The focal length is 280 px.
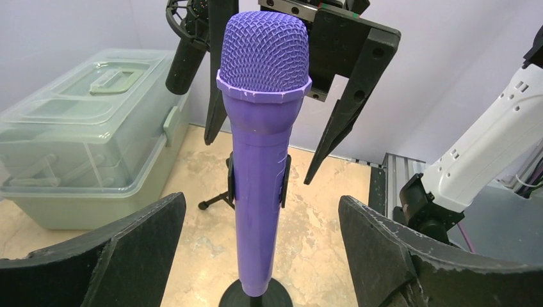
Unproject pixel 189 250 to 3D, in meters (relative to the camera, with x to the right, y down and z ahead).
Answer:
(-0.149, 0.167, 0.481)

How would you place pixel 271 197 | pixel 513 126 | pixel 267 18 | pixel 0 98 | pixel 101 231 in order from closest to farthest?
pixel 101 231, pixel 267 18, pixel 271 197, pixel 513 126, pixel 0 98

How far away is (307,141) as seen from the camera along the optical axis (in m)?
0.767

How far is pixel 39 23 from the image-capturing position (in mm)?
551

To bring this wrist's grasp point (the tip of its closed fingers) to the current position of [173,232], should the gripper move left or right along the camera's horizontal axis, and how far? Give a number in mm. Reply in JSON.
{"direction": "left", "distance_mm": 41}

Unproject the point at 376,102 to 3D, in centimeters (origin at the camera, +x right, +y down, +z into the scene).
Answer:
(24.4, -12.7, 66.4)

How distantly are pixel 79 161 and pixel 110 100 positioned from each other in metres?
0.118

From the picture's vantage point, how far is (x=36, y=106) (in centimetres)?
43.4

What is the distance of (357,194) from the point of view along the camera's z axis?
0.615m

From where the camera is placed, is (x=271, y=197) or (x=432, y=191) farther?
(x=432, y=191)

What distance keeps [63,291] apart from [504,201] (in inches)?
30.99

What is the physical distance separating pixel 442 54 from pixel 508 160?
0.313 m

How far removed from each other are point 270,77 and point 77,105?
44.8 cm

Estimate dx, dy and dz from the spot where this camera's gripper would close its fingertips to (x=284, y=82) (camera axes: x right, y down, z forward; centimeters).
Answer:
(1.2, -5.8, -1.8)

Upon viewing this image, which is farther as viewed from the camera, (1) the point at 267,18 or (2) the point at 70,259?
(1) the point at 267,18

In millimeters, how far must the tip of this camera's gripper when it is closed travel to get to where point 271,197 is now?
33

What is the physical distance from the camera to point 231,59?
0.428 ft

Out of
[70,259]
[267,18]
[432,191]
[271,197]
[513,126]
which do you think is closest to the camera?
[70,259]

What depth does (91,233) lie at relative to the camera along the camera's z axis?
89 mm

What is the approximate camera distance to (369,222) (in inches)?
4.03

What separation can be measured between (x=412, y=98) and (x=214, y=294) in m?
0.575

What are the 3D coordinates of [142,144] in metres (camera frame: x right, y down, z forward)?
(-0.231, -0.018, 0.479)

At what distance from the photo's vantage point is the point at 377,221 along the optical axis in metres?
0.101

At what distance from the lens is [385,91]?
644 mm

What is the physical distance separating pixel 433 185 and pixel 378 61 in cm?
28.7

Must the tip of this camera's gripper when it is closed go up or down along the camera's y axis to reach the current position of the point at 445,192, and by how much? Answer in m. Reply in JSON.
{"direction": "down", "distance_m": 0.028}

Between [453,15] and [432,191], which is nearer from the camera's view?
[432,191]
